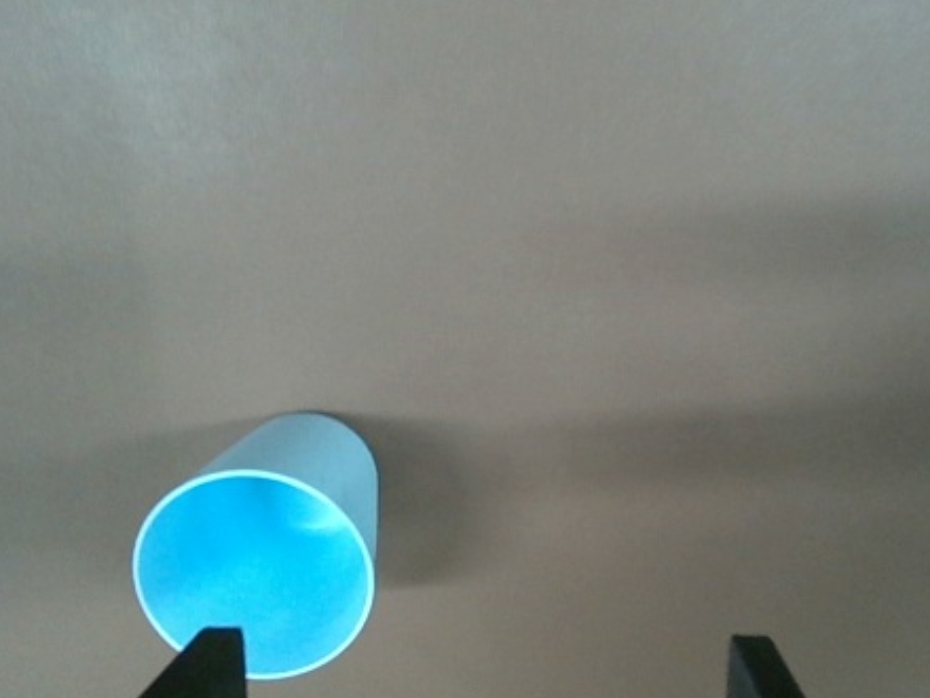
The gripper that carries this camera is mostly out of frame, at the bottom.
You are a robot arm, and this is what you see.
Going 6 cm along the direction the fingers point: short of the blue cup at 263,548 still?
yes

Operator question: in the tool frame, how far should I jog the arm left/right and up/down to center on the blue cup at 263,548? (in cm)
left 9.8 cm, then down 2.2 cm

